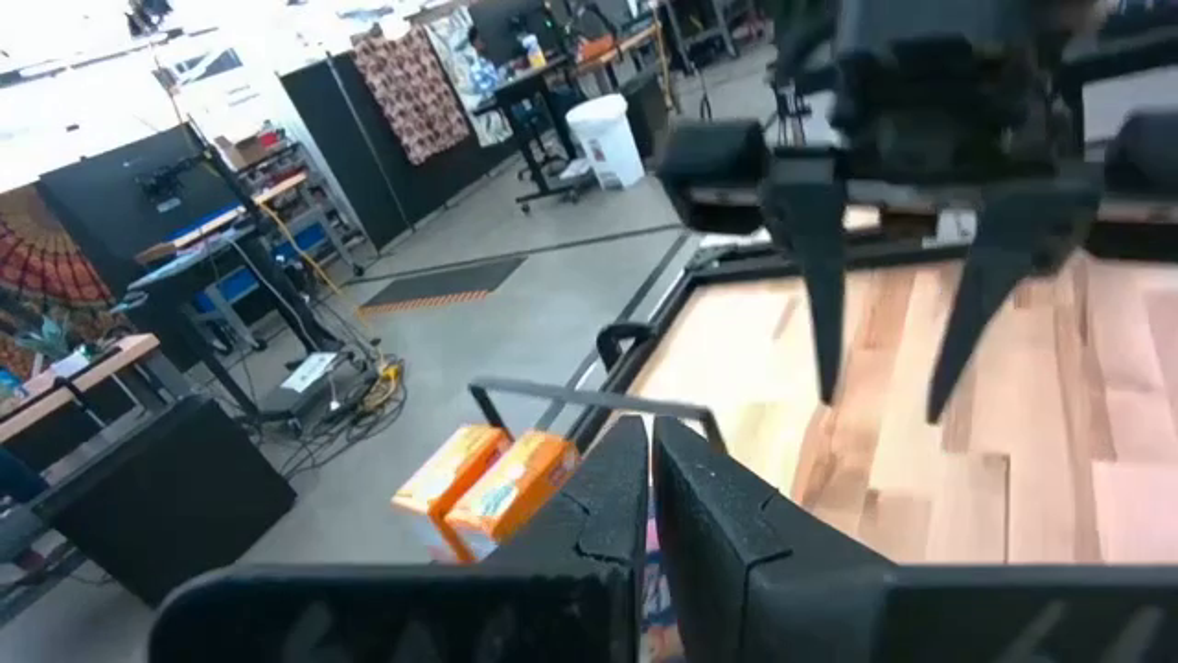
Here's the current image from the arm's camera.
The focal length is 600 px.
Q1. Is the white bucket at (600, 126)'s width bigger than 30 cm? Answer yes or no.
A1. Yes

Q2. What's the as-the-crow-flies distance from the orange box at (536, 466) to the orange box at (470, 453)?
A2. ~6.1 cm

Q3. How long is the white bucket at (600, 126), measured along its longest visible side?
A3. ~64.5 cm

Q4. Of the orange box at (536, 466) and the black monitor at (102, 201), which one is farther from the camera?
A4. The black monitor

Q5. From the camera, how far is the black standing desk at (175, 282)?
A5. ~280.7 cm

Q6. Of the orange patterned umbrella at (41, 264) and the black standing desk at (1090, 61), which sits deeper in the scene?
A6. The orange patterned umbrella

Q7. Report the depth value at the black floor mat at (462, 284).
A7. ~399.4 cm

